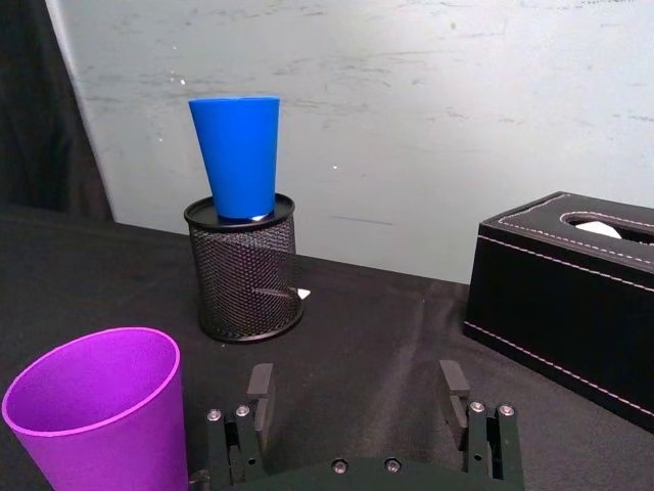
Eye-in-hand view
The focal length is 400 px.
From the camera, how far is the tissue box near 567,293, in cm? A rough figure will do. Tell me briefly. The camera is 25 centimeters from the tissue box near 567,293.
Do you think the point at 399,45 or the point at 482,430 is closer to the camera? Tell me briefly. The point at 482,430 is nearer the lens.
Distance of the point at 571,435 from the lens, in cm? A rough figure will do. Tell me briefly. That's 23 centimeters.
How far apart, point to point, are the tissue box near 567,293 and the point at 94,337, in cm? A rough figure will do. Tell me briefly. That's roughly 26 centimeters.
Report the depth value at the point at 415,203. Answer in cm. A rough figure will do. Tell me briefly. The point at 415,203 sits about 66 centimeters away.
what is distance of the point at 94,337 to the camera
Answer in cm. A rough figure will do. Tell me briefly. Close to 18 centimeters.
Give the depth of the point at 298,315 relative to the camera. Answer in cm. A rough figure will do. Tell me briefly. That's 34 centimeters.
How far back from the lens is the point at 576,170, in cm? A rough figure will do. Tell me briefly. Approximately 54 centimeters.
